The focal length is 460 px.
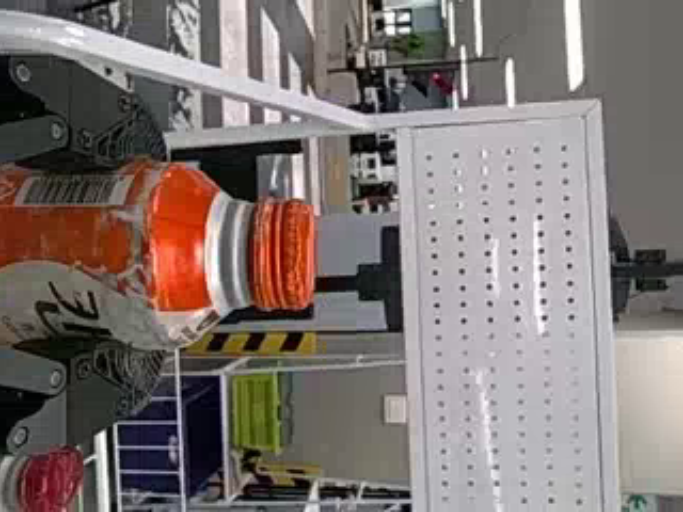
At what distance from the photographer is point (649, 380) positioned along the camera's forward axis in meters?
1.937

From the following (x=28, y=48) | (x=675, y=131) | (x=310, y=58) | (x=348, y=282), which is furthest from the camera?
(x=310, y=58)

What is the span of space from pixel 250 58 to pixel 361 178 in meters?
4.975

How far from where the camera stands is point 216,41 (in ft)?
10.358

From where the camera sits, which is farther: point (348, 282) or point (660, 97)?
point (660, 97)

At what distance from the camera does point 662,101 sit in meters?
2.635

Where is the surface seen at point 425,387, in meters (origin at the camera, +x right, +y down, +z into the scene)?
(0.083, 0.129, 0.457)

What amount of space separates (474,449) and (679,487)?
6.797 ft

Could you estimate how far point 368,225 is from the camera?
2.144m

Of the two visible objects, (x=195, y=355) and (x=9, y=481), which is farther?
(x=195, y=355)

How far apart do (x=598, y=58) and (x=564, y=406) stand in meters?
3.736

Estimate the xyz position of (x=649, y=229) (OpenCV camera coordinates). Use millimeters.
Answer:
(1836, -159, 2775)

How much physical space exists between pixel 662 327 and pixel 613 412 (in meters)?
1.949

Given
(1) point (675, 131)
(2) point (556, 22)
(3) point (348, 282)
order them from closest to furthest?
(3) point (348, 282) → (1) point (675, 131) → (2) point (556, 22)

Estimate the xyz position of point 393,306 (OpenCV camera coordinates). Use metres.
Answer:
(0.161, 0.155, 1.441)

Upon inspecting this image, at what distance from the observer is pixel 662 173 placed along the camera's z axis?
2645 millimetres

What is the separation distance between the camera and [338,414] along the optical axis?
2.141m

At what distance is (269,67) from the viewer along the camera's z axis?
14.347 ft

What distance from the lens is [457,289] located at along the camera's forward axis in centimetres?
45.2

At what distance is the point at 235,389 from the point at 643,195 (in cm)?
263.3

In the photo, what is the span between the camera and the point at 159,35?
2.420 m

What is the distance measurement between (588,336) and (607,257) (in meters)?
0.076

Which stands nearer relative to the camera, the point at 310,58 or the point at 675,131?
the point at 675,131
